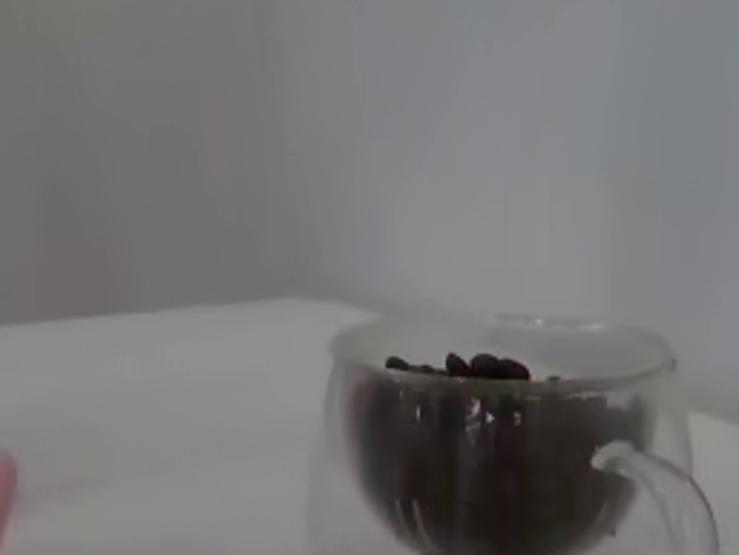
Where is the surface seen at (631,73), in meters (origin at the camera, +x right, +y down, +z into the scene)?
(0.107, -0.085, 0.713)

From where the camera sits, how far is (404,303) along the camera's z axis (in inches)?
34.09

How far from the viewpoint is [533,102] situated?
0.77m

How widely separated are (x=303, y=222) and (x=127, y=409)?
0.23m

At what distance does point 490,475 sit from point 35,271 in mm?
771

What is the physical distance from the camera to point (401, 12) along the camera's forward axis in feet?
2.75

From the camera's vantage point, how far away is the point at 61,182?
1.14m

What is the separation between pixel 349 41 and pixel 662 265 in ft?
0.78

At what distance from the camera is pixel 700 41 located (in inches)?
26.68

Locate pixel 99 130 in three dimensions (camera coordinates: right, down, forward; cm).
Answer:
(-16.1, -8.8, 108.8)

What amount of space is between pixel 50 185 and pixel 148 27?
0.16 metres

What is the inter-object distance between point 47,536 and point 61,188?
0.58 m

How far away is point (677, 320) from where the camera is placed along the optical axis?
70.8cm

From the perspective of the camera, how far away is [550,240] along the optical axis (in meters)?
0.77

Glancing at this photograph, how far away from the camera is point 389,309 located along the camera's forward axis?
34.63 inches

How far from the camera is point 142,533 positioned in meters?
0.58

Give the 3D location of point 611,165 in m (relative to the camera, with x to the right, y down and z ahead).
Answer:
(0.101, -0.048, 0.729)
